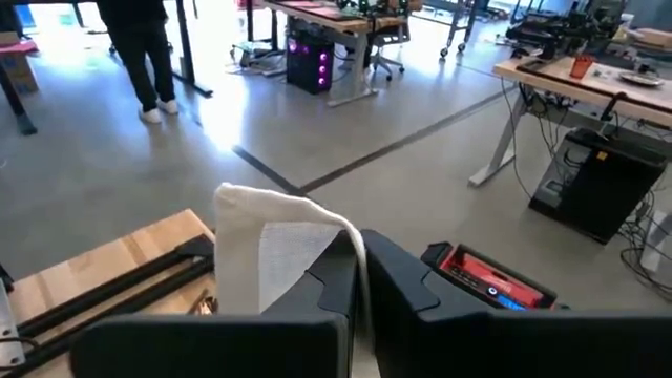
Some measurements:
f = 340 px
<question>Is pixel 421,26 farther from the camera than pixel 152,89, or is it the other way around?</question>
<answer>Pixel 421,26 sits farther back.</answer>
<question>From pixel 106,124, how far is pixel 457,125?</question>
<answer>Around 3.11 meters.</answer>
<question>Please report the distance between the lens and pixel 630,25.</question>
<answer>Pixel 630,25 sits about 3.56 meters away.</answer>
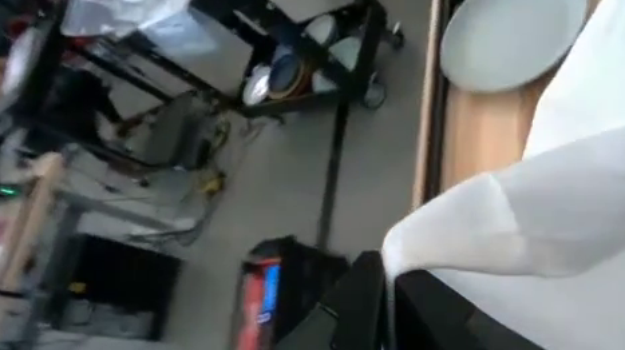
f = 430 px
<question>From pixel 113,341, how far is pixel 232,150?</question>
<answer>Around 1.28 meters.</answer>
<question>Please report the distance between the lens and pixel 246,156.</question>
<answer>Pixel 246,156 sits about 2.46 meters away.</answer>
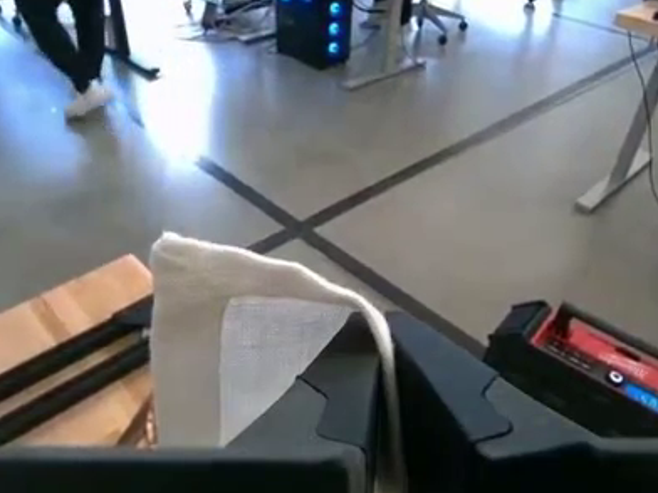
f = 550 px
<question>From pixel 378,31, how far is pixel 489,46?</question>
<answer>Around 0.85 meters.</answer>
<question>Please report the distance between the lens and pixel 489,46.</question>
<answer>Pixel 489,46 sits about 4.07 meters away.</answer>
